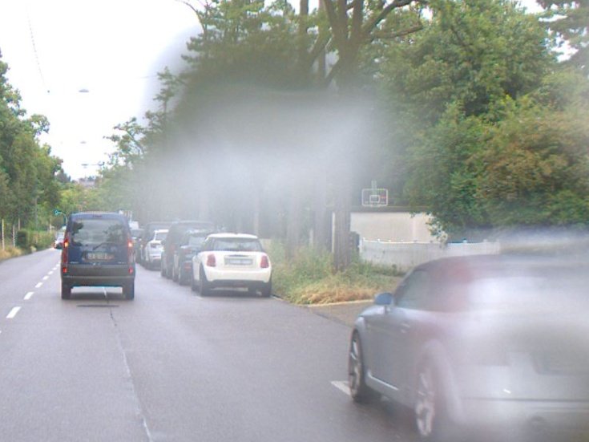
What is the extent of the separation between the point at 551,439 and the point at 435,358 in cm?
98

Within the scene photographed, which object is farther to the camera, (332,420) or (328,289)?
(328,289)

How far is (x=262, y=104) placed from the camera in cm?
4344

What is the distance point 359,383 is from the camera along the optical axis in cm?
1193

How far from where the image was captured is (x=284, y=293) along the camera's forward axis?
30205mm

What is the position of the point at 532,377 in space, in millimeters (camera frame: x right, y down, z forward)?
(1584, 1005, 8990)

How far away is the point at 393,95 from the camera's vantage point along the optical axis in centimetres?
6123

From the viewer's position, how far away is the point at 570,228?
2742 centimetres

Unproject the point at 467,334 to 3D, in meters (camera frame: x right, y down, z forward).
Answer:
(1.19, 0.75, 9.28)

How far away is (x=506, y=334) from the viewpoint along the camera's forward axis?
9.22 m

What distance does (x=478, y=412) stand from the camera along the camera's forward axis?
915 cm

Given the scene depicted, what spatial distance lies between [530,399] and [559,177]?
19.6 m

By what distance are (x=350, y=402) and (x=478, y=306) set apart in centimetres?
204

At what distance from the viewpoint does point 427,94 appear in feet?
193

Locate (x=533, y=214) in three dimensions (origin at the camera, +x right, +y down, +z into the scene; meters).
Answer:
(4.92, -0.13, 27.85)

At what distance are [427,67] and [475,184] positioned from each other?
26.3m

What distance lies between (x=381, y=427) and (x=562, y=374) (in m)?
1.75

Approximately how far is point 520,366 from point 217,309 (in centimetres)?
1678

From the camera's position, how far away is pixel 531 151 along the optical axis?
28317mm
